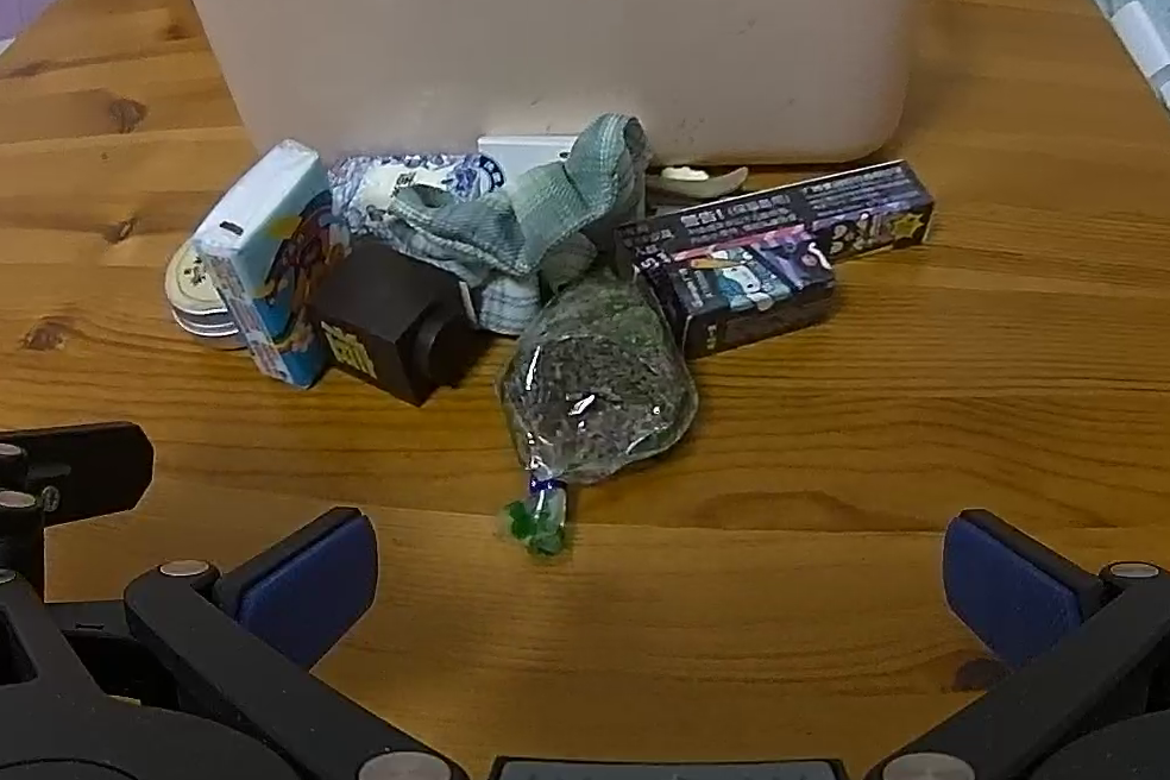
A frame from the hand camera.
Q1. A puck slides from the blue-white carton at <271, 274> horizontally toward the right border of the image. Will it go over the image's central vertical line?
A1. yes

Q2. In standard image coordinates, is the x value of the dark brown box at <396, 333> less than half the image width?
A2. yes

